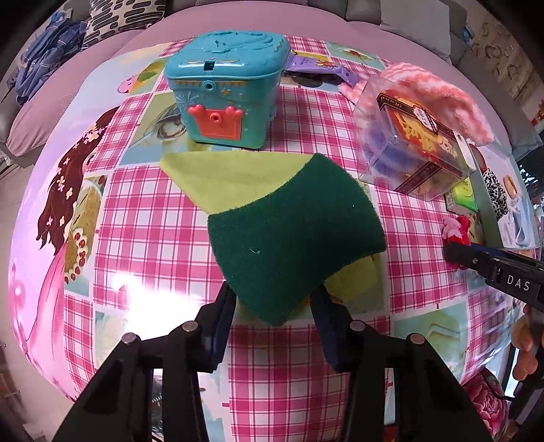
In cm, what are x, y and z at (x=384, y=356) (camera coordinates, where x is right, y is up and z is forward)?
(4.0, -4.3, 5.7)

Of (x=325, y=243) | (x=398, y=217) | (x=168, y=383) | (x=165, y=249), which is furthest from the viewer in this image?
(x=398, y=217)

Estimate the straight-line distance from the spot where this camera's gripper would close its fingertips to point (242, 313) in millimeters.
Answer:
27

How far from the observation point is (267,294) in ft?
0.348

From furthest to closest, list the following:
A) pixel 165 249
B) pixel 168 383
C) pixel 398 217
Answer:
pixel 398 217
pixel 165 249
pixel 168 383

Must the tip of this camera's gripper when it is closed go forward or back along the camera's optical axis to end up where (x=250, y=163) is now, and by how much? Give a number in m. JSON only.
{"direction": "forward", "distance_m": 0.034}

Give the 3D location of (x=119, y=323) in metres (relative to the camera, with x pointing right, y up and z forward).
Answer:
(-0.119, -0.071, 0.121)

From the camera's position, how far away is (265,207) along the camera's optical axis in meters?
0.116

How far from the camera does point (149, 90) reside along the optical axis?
19.1 centimetres

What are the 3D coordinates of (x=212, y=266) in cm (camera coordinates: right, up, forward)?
(-4.1, -2.3, 14.2)

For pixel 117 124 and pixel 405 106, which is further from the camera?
pixel 117 124

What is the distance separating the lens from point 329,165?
12.2cm

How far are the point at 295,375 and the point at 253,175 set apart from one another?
15.3cm

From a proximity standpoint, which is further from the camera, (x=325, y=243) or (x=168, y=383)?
(x=325, y=243)

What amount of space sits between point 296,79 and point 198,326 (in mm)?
278

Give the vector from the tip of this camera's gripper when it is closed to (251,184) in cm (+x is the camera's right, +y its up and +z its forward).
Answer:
(-1.5, 7.3, 2.7)

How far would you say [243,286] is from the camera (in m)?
0.106

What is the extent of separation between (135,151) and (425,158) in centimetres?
25.7

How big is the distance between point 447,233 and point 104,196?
0.340 metres

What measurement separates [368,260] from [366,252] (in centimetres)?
4.5

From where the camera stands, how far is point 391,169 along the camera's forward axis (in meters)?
0.148

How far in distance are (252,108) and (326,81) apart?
0.176 m

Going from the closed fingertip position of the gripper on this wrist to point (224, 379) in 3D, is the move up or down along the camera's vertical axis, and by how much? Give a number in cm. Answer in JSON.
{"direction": "down", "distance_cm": 6.6}

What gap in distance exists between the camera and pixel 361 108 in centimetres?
17.1

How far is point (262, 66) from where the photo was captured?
92 mm

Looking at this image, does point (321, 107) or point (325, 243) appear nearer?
point (325, 243)

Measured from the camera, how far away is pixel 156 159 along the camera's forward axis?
161 mm
